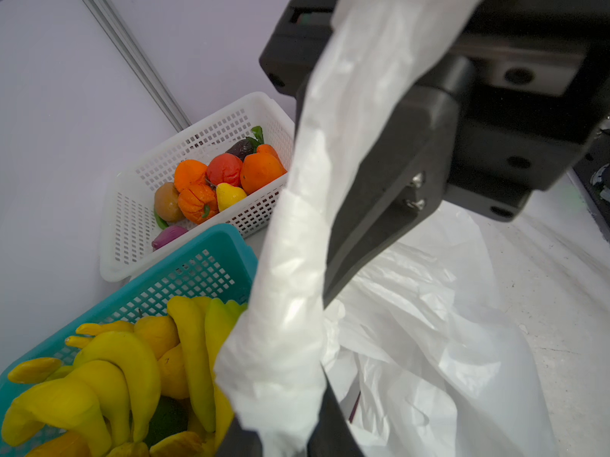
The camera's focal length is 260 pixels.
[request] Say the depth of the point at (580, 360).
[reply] 26.8 centimeters
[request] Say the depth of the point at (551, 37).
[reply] 6.0 centimeters
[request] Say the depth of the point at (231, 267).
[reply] 37.0 centimeters
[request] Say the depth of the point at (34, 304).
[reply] 35.8 centimeters
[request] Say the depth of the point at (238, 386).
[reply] 6.2 centimeters
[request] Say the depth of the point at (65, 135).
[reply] 41.1 centimeters
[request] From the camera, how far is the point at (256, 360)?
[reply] 6.0 centimeters
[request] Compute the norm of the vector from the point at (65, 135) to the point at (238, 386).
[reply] 55.4 centimeters
